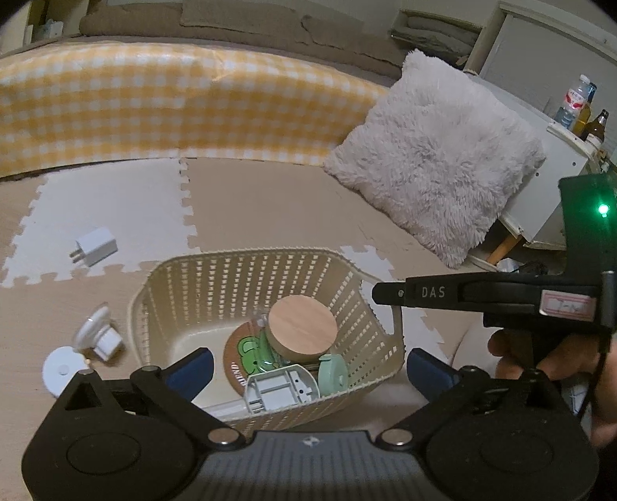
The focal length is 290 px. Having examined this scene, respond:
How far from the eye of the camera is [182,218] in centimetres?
40.3

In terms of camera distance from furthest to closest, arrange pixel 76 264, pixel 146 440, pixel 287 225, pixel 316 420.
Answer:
1. pixel 287 225
2. pixel 76 264
3. pixel 316 420
4. pixel 146 440

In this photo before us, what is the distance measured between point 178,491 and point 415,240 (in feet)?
1.898

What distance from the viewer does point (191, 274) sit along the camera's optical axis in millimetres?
236

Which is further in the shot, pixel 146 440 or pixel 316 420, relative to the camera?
pixel 316 420

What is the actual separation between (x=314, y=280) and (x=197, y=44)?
4.802 feet

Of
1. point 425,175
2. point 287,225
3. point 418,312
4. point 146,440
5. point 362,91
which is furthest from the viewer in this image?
point 362,91

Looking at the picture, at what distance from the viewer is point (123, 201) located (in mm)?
391

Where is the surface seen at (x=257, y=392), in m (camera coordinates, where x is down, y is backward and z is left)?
(0.121, -0.228, 0.045)

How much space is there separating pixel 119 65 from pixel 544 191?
83.0 centimetres

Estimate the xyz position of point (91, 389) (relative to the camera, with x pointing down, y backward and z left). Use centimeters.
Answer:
(4.4, -6.9, 7.2)

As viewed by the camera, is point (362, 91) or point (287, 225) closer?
point (287, 225)

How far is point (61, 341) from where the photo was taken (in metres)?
0.210

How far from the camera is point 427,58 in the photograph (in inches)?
20.54

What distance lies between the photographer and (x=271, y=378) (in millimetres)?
242

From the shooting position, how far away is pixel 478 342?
12.54 inches

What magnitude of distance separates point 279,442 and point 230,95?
0.540 m

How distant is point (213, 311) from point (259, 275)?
61 mm

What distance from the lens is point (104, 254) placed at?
30.1 centimetres

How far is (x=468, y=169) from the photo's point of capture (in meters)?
0.465

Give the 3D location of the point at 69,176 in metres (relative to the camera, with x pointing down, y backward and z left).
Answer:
(-0.152, -0.397, 0.439)

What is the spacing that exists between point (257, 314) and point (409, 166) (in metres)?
0.400

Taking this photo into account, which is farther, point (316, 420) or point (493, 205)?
point (493, 205)
